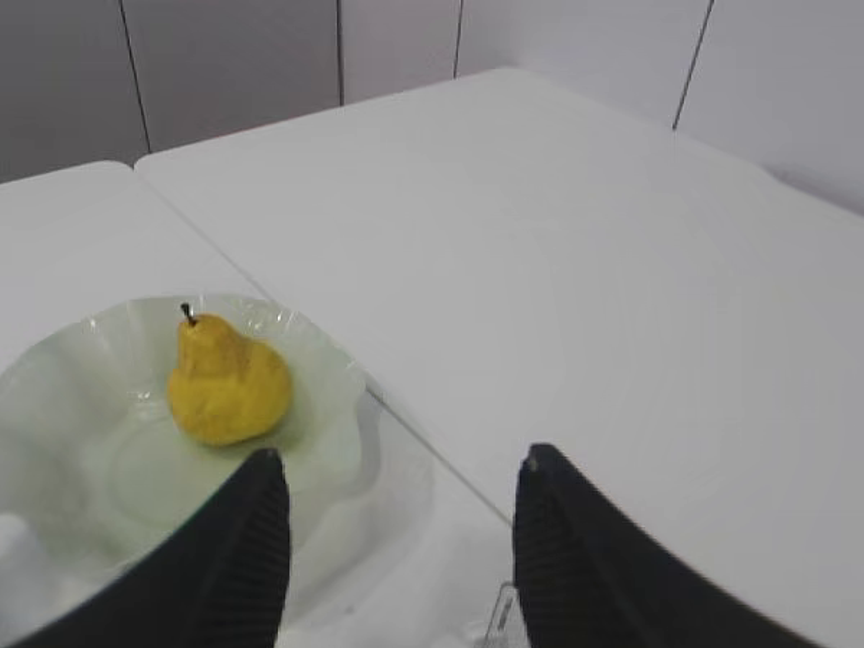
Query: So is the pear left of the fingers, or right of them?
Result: left
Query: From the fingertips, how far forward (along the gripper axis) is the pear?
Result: approximately 269 millimeters
